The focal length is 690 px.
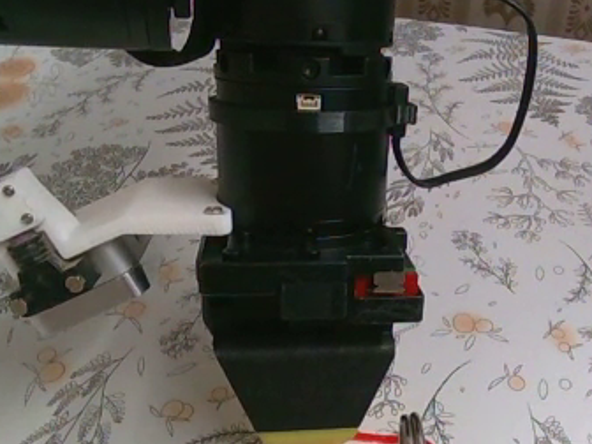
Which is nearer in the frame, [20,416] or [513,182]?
[20,416]

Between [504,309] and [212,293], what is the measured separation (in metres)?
0.188

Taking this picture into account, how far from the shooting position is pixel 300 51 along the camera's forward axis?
19.8cm

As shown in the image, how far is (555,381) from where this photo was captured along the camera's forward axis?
0.973 ft

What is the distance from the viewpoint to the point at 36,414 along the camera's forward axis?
300 mm

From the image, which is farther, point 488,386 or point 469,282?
point 469,282

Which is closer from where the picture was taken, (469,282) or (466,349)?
(466,349)

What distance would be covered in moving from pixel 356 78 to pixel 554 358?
0.591 feet

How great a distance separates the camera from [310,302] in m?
0.200

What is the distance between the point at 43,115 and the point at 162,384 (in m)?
0.261

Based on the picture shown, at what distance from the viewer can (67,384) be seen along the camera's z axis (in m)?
0.312

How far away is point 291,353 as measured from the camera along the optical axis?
22.2 cm

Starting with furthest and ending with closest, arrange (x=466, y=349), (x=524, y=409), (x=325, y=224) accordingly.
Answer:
(x=466, y=349)
(x=524, y=409)
(x=325, y=224)

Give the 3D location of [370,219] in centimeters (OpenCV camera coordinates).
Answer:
(2.4, -0.1, 22.1)

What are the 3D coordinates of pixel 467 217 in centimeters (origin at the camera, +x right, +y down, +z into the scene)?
(10.1, -0.3, 39.5)

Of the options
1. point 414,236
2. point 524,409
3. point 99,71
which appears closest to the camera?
point 524,409

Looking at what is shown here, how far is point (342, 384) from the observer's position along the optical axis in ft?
0.753

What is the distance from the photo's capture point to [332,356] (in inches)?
8.78

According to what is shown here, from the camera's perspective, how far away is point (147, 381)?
0.311m

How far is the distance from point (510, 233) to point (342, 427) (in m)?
0.189

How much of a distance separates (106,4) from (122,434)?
175 millimetres

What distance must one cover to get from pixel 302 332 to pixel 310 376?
1.5cm

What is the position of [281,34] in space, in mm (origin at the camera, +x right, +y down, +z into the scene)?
(-3, -50, 195)
